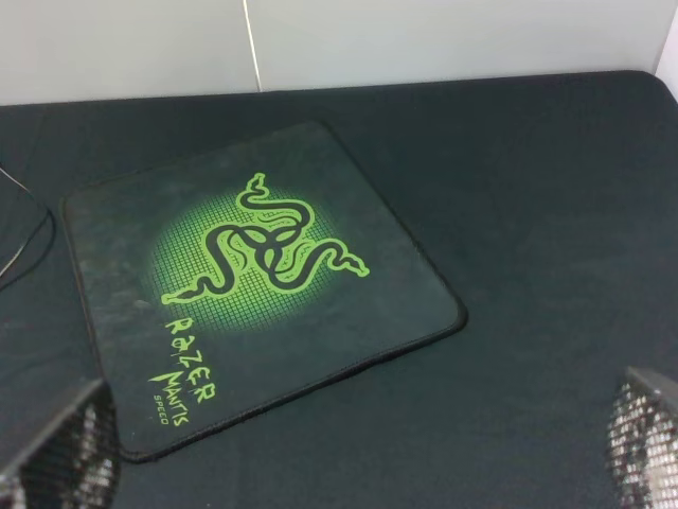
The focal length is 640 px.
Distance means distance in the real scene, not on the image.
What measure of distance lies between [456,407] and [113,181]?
0.353m

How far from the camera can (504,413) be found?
0.402m

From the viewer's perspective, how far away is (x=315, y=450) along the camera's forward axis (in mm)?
392

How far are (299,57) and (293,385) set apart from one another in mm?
347

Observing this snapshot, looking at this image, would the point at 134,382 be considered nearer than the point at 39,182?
Yes

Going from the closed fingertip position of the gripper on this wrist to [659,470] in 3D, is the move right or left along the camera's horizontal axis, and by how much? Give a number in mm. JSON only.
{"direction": "right", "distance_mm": 53}

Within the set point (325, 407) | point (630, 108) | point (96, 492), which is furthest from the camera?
point (630, 108)

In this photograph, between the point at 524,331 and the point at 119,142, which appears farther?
the point at 119,142

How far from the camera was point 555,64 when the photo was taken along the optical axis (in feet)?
2.114

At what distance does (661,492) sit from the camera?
11.3cm

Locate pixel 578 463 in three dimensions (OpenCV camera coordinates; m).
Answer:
(0.138, 0.120, 0.378)

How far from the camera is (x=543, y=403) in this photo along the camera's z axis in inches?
15.95

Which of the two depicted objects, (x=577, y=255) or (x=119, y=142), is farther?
(x=119, y=142)

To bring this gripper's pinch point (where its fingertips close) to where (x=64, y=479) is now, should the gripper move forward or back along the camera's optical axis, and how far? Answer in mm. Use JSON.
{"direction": "back", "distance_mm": 26}

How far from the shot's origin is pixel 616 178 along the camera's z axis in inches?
21.23

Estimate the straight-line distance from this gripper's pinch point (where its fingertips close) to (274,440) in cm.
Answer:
29.3

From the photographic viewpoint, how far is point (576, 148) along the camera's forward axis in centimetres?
56.7

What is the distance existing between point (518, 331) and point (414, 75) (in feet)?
1.029

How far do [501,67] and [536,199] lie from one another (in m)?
0.184

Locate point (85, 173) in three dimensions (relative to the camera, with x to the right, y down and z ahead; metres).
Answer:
(-0.227, -0.074, 0.577)

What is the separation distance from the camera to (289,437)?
0.398m

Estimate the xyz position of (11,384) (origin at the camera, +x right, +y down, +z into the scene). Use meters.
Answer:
(-0.221, 0.085, 0.436)

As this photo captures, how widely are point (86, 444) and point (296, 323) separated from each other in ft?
1.146

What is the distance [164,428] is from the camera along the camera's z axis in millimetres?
405

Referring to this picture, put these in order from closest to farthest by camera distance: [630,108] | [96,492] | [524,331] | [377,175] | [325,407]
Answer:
[96,492], [325,407], [524,331], [377,175], [630,108]

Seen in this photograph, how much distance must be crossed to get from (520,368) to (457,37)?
343 mm

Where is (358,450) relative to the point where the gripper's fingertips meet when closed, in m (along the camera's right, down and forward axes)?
(0.008, 0.087, 0.271)
